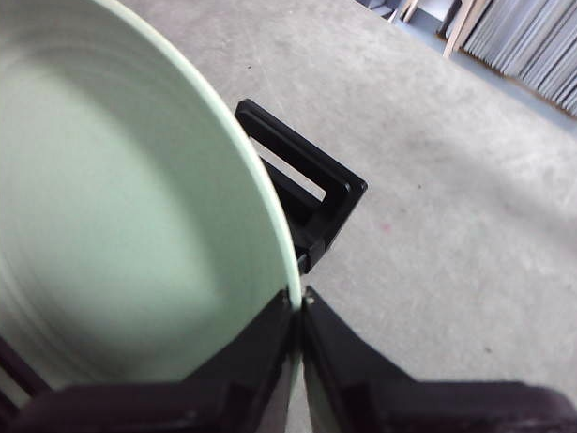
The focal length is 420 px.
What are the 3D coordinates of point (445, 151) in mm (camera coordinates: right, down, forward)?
(197, -81, 533)

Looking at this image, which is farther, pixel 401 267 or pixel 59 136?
pixel 401 267

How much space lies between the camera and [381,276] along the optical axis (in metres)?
0.366

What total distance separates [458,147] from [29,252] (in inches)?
20.01

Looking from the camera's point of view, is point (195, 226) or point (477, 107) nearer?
point (195, 226)

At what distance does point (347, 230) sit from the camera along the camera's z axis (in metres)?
0.390

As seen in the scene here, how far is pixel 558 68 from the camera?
8.894ft

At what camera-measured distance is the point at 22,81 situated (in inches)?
5.68

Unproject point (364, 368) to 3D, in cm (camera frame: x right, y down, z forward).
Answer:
(1.5, 3.0, 8.3)

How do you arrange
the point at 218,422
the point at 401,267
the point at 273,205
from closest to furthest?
1. the point at 218,422
2. the point at 273,205
3. the point at 401,267

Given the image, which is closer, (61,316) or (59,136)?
(59,136)

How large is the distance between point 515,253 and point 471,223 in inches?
2.09

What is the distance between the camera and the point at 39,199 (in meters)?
0.160

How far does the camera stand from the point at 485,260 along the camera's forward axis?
0.421 m

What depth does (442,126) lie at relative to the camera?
1.878ft

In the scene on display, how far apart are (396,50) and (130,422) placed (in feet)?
2.401

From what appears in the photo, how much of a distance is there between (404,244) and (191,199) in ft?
0.968

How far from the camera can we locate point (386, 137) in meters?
0.512

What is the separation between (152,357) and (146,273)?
0.036m

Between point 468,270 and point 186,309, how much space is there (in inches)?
12.63

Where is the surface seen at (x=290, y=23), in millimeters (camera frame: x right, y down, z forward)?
(3, -286, 630)

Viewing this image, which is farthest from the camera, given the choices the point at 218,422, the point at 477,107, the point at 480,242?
the point at 477,107

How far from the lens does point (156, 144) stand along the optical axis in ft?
0.461
